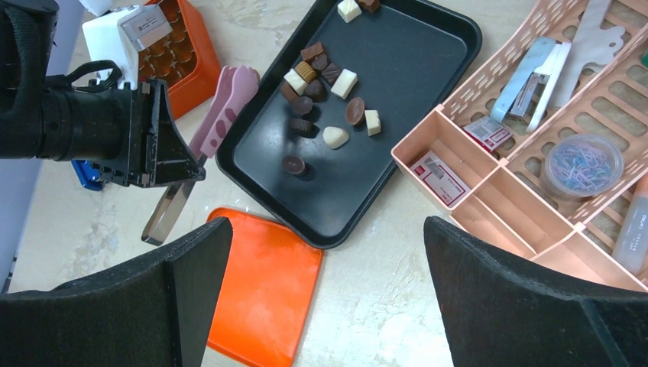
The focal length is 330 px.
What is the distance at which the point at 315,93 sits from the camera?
0.460 m

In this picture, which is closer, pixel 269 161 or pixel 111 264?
pixel 269 161

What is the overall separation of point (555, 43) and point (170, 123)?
1.370 ft

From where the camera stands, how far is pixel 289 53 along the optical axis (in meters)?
0.486

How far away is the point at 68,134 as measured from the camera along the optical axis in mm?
250

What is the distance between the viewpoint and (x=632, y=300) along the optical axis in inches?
1.86

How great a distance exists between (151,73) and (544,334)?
61.5 cm

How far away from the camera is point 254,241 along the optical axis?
0.464 meters

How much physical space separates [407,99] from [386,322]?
27.9 cm

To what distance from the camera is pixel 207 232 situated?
121mm

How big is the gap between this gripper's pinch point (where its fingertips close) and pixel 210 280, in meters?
0.054

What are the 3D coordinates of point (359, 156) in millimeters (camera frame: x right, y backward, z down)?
(39, -440, -43)

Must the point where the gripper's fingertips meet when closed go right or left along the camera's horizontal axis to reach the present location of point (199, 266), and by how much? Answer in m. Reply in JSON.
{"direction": "left", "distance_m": 0.043}

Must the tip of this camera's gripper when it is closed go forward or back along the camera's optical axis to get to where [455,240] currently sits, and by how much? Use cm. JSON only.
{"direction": "back", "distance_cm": 3.6}

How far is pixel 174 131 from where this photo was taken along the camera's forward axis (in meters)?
0.325

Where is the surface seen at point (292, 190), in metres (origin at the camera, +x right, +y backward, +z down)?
(-0.053, -0.462, 0.002)

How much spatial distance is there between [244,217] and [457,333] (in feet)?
1.314

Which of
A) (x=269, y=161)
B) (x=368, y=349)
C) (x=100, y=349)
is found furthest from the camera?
(x=269, y=161)

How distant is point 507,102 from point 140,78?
0.367 meters

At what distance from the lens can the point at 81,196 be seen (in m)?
0.596

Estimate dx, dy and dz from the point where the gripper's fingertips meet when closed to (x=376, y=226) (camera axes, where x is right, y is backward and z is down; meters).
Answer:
(0.059, -0.267, 0.032)

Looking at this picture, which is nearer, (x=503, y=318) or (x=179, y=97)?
(x=503, y=318)

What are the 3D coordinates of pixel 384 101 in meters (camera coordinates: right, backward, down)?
(0.073, -0.443, -0.117)

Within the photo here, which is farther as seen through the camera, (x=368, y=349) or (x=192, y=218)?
(x=192, y=218)

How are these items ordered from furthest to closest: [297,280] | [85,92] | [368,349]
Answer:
[297,280], [368,349], [85,92]

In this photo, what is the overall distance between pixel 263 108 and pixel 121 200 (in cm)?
30.0

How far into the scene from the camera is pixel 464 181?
0.385 m
